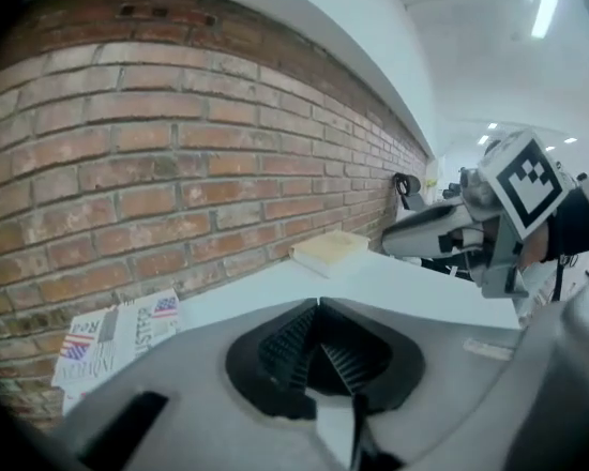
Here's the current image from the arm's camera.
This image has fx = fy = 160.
range to the spot at [291, 307] (mm) = 100
the spot at [392, 132] distance from lens (mm) = 823
the spot at [271, 155] distance from lens (mm) = 381
the spot at [355, 167] depth value (mm) = 627
the spot at [181, 243] z-depth (mm) = 304
